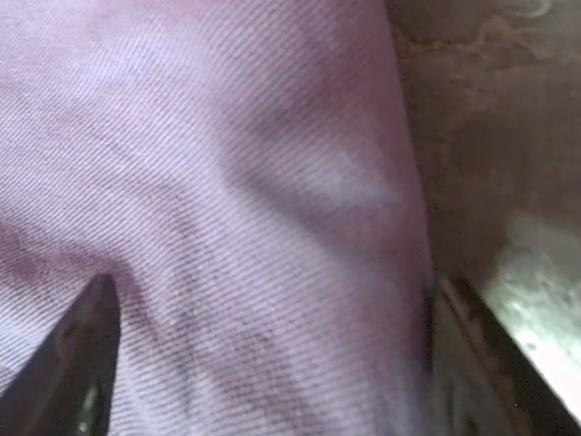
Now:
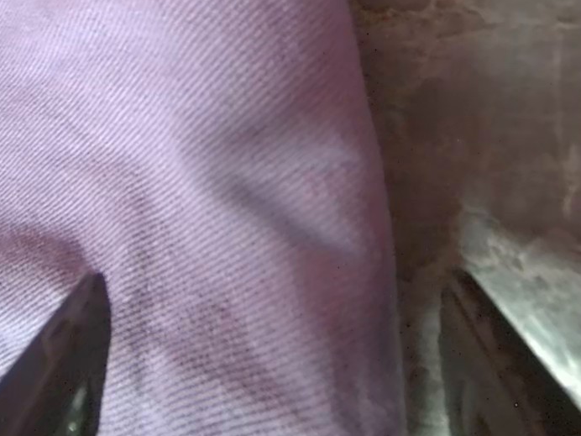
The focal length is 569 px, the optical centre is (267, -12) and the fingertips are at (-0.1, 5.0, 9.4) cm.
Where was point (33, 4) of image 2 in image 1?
[82, 28]
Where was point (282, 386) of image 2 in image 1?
[324, 423]
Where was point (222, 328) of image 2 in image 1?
[265, 358]
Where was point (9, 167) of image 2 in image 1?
[55, 185]
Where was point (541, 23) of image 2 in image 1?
out of view
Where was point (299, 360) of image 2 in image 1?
[340, 400]
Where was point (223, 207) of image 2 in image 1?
[267, 238]
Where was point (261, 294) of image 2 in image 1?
[303, 328]
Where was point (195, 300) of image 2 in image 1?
[239, 327]
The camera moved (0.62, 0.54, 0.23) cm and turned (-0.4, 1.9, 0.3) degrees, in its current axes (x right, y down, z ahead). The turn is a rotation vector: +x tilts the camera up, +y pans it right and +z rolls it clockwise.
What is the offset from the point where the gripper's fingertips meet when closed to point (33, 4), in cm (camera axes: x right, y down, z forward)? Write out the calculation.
In image 1: (82, 28)
Lens distortion: small
With the camera's turn undone = (82, 28) rotated by (0.4, -1.9, -0.3) degrees = (61, 25)
Shift in x = 61 − 33 = 28 px
Pixels from centre = 61 − 267 = -206 px
Depth = (focal length × move right − pixels from centre × move ahead) / shift = (569 × 0.62 − (-206) × 0.23) / 28 = (352.78 − (-47.38)) / 28 = 400.16 / 28 = 14.3 cm
Right of the camera = (x − centre x) × depth / focal length = (33 − 267) × 14.3 / 569 = -5.9 cm
Down from the camera = (y − centre y) × depth / focal length = (4 − (-12)) × 14.3 / 569 = 0.4 cm
From the fingertips = (right, down, depth) − fingertips = (-5.9, 0.4, 14.3) − (-0.1, 5.0, 9.4) = (-5.8, -4.6, 4.9) cm
Is that point where the fingertips would close? no
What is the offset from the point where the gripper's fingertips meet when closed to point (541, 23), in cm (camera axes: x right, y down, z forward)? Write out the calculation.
In image 1: out of view, so can't triangulate
Depth by eye ≈ 10.6 cm
Right of the camera = (x − centre x) × depth / focal length = (541 − 267) × 10.6 / 569 = 5.1 cm
Down from the camera = (y − centre y) × depth / focal length = (23 − (-12)) × 10.6 / 569 = 0.7 cm
From the fingertips = (right, down, depth) − fingertips = (5.1, 0.7, 10.6) − (-0.1, 5.0, 9.4) = (5.2, -4.3, 1.2) cm
Is that point where the fingertips would close? no
